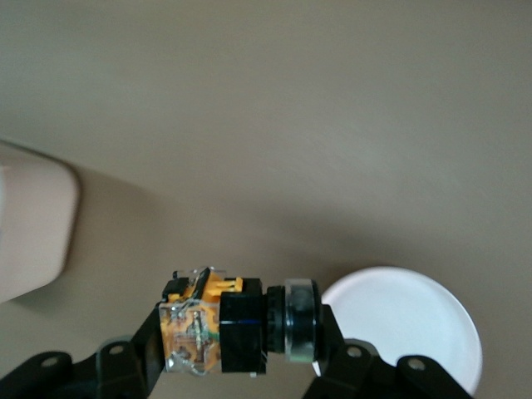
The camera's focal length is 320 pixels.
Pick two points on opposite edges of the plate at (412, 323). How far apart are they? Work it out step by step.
Physical size ≈ 17.0 cm
Edges: (335, 283), (481, 356)
Size in pixels = √((481 - 335)² + (356 - 283)²) = 163 px
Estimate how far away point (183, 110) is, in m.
0.443
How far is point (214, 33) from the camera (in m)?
0.428
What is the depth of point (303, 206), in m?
0.404
